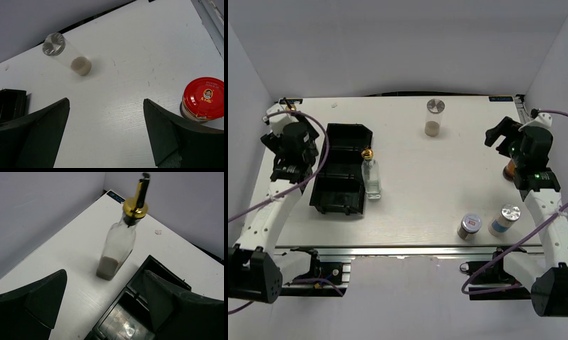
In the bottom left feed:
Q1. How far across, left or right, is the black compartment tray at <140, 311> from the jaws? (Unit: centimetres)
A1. It comes to 8.2 cm right.

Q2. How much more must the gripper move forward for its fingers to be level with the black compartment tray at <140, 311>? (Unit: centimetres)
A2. Looks like 3.0 cm.

